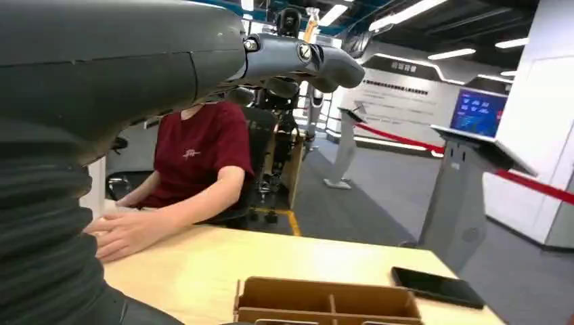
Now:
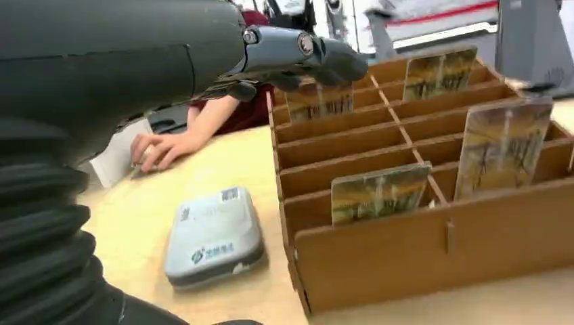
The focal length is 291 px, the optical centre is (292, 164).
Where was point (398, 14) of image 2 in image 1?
[366, 121]
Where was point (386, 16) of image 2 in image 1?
[356, 119]
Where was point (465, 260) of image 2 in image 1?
out of view
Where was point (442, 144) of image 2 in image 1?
out of view
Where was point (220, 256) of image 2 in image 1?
out of view
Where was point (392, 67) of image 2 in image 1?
[346, 291]
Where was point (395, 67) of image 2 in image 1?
[349, 292]
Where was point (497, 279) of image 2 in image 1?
out of view
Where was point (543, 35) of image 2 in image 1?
[469, 198]
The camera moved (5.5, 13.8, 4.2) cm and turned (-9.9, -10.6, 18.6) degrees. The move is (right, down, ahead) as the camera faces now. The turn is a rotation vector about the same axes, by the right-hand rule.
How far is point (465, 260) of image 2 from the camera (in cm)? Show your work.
Same point in image 1: out of view, so can't triangulate
Depth by eye ≈ 18.4 cm
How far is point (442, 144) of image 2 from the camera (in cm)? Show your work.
Same point in image 1: out of view, so can't triangulate
Depth by eye ≈ 20.0 cm
